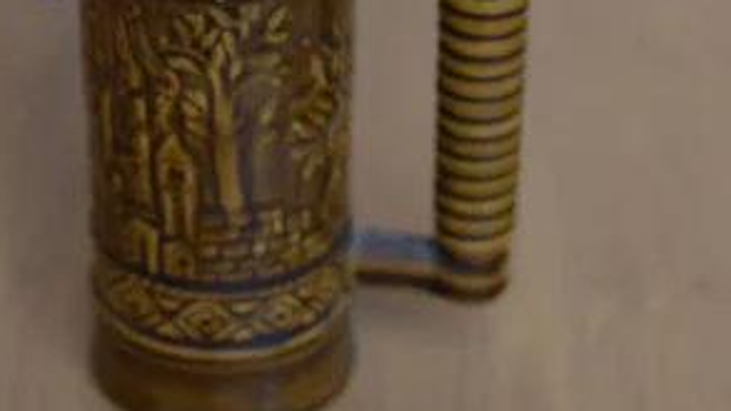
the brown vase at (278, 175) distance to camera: 0.935 m
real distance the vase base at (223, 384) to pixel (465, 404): 0.079 m
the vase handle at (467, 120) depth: 0.969 m
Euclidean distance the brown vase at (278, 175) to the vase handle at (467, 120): 0.070 m
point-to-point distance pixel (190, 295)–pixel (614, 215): 0.185 m
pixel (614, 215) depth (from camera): 1.069 m
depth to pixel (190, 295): 0.950 m
